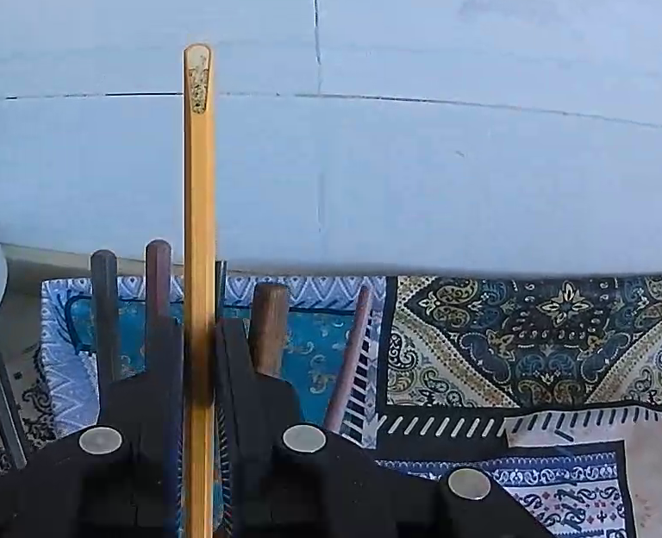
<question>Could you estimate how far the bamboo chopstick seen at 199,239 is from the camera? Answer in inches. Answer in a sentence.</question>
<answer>The bamboo chopstick seen at 199,239 lies at roughly 4.6 in from the camera.</answer>
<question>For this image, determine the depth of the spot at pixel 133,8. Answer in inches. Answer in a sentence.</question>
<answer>The distance from the camera to the spot at pixel 133,8 is 9.5 in.</answer>
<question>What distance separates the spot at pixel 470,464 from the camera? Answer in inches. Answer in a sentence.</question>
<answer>The spot at pixel 470,464 lies at roughly 11.8 in from the camera.</answer>
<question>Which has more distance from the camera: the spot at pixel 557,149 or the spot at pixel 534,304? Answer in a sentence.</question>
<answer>For the spot at pixel 534,304 versus the spot at pixel 557,149, the deeper object is the spot at pixel 534,304.</answer>
